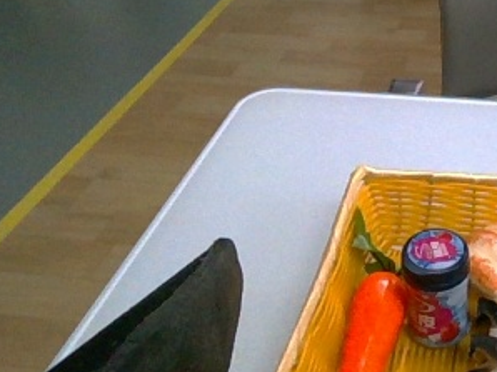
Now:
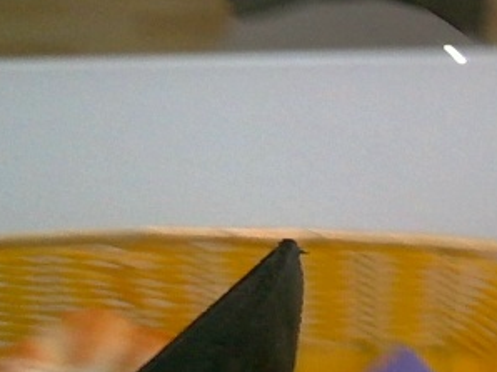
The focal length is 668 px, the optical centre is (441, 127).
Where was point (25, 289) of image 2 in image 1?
[455, 214]
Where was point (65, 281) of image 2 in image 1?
[482, 210]
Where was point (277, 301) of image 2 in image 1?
on the gripper
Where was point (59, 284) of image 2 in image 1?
[477, 212]
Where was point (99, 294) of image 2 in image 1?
out of view
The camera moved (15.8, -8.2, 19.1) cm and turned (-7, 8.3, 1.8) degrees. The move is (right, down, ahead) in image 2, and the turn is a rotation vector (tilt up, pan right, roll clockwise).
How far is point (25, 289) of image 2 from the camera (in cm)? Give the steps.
Match in image 1: (455, 214)
Lens distortion: too large to triangulate
Depth ≈ 35.7 cm
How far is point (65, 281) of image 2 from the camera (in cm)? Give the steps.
Match in image 1: (482, 210)
Lens distortion: small
Corrected for the turn = (482, 210) rotated by (7, -8.3, -1.8) degrees = (386, 128)
Parallax in x = 386 − 65 = 321 px
Pixels from centre = 386 − 441 = -55 px
Depth = (focal length × move right − pixels from centre × move ahead) ÷ parallax = (668 × 15.8 − (-55) × 19.1) ÷ 321 = (10554.4 − (-1050.5)) ÷ 321 = 11604.9 ÷ 321 = 36.2 cm
